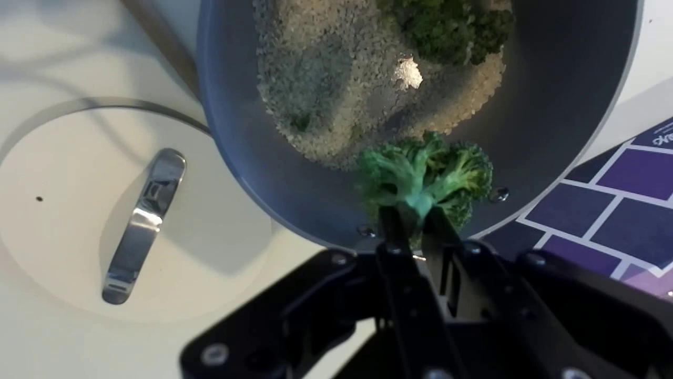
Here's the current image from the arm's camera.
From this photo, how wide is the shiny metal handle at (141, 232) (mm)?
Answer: 23 mm
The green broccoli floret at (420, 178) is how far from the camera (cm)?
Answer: 17.1 cm
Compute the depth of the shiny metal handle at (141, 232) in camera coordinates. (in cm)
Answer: 29.5 cm
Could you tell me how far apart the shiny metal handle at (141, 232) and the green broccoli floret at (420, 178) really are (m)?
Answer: 0.227 m
